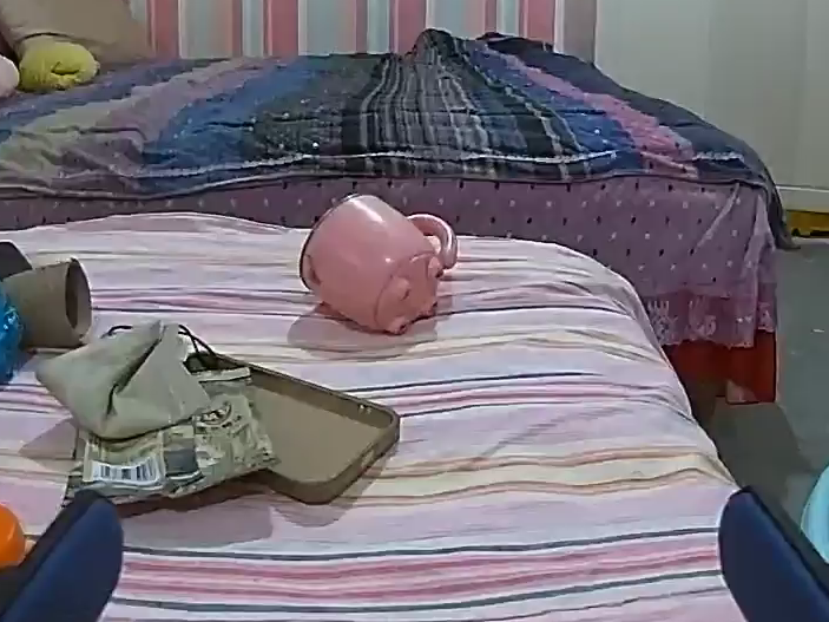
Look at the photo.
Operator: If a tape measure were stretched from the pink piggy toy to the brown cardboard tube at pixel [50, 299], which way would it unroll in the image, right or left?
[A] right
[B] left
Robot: [B]
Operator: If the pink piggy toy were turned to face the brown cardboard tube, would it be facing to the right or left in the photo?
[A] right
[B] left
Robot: [B]
